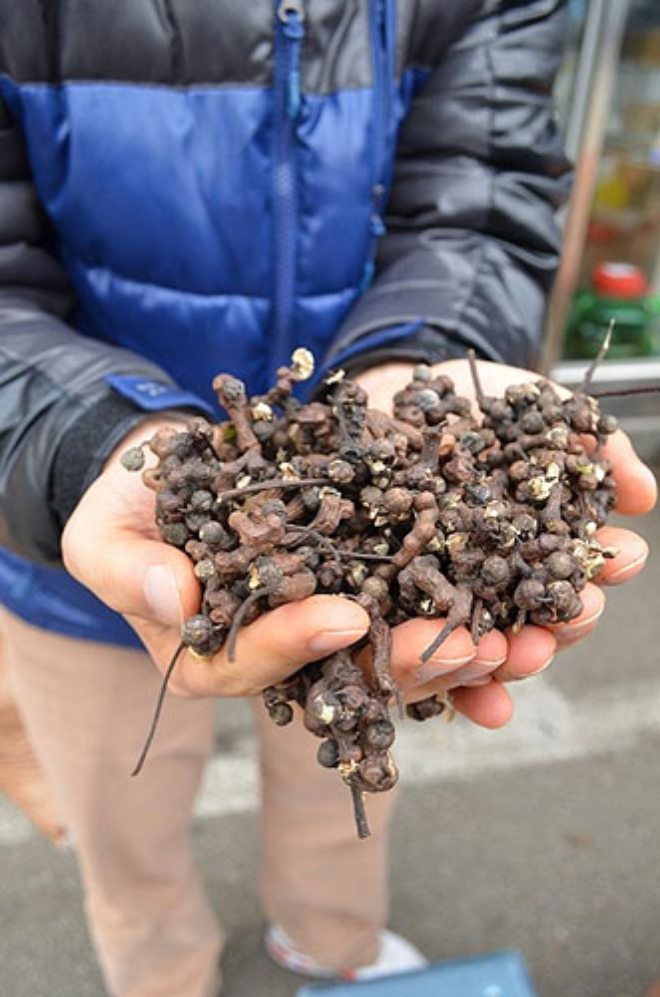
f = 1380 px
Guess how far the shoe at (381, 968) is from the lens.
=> It's roughly 1184 mm from the lens.
